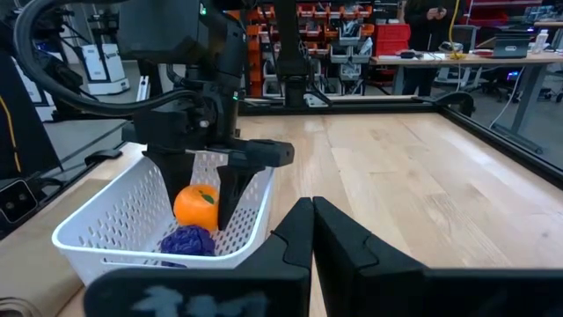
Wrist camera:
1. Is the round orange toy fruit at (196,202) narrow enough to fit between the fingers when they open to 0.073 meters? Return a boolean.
True
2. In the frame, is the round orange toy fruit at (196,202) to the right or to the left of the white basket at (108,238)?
Right.
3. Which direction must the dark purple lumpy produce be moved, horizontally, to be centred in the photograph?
Right.
